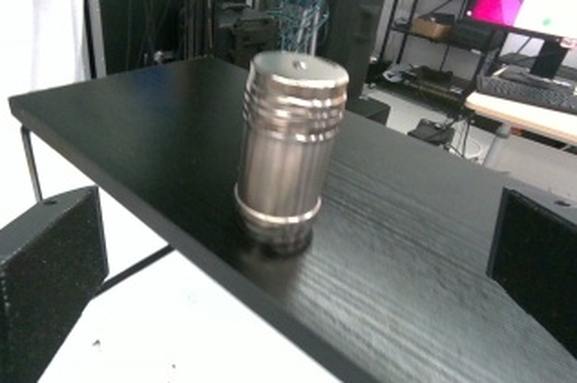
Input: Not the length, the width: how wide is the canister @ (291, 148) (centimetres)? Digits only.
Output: 3.7
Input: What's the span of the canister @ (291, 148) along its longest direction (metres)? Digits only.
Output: 0.088
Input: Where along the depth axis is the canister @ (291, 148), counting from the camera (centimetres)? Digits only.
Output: 15.8
